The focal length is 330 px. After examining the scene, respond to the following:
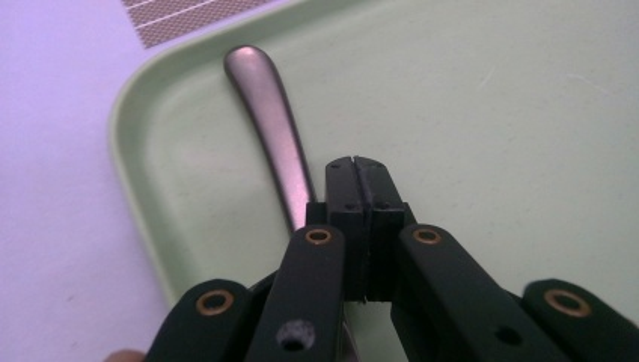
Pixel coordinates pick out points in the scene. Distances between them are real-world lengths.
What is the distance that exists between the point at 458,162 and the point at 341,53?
0.212ft

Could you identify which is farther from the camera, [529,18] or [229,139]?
[529,18]

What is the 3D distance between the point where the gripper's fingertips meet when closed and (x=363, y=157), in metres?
0.013

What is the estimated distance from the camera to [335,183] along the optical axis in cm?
8.9

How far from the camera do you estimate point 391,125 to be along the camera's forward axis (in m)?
0.125

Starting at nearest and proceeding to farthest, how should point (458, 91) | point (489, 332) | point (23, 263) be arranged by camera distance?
point (489, 332)
point (23, 263)
point (458, 91)

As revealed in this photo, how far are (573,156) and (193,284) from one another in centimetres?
14.3

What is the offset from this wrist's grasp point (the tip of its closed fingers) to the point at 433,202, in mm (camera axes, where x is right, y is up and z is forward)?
(30, -6, 3)

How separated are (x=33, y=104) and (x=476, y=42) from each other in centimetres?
18.3

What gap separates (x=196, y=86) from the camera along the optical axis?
0.128 m

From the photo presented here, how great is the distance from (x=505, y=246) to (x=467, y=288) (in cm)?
6.5

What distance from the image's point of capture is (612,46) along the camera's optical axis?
0.142m

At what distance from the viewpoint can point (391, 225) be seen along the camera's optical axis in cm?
7.8

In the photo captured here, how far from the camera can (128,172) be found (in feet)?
0.347

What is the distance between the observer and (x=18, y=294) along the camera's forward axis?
10.3 cm

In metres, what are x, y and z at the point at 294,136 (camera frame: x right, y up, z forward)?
(-0.009, 0.016, 0.119)

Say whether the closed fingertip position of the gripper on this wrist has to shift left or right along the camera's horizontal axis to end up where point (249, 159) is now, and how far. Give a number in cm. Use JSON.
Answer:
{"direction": "left", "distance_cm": 3.5}

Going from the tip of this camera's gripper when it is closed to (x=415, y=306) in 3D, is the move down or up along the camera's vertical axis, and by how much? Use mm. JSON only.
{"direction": "down", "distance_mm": 25}

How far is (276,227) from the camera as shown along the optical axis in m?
0.110

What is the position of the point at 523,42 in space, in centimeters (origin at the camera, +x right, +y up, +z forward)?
(8.9, 6.0, 14.1)

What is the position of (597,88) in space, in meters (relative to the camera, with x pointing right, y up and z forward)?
(0.115, 0.038, 0.134)

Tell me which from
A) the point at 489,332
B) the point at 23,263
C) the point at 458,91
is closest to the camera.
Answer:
the point at 489,332

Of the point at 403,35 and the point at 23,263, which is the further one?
the point at 403,35

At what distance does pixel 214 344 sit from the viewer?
1.91 inches

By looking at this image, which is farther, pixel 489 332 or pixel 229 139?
pixel 229 139

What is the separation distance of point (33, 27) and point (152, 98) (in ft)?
0.245

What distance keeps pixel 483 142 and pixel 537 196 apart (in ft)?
0.088
